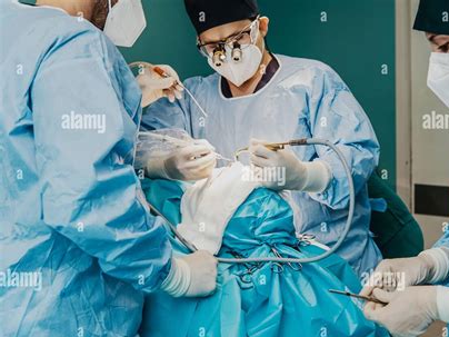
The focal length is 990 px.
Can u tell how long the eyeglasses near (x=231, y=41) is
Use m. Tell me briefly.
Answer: around 0.14 m
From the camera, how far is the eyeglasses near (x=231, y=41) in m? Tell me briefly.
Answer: Approximately 2.19 m.
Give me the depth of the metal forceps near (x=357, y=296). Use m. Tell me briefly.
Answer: Close to 2.04 m.
